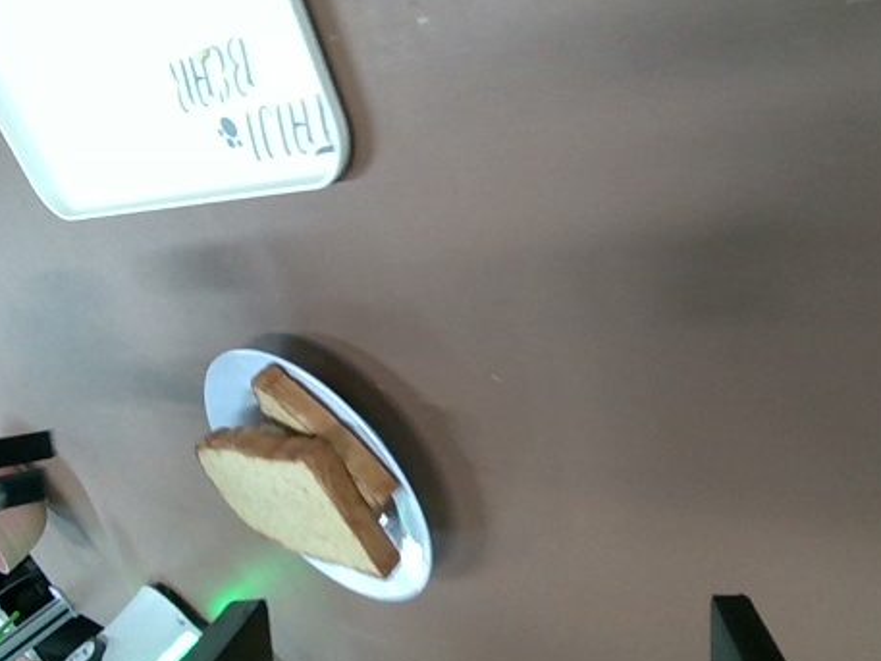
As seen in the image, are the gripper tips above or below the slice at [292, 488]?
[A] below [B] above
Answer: [A]
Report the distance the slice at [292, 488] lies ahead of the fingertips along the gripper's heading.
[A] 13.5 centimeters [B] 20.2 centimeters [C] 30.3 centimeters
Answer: [C]
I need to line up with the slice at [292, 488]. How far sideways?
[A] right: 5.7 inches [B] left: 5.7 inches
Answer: [B]
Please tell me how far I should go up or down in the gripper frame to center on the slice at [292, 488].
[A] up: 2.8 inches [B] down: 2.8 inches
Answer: [B]
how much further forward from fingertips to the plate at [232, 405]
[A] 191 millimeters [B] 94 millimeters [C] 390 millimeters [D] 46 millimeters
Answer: [C]
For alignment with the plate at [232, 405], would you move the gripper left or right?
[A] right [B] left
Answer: [B]
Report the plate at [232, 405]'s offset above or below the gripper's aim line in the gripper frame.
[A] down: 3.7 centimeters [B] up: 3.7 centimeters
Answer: [A]
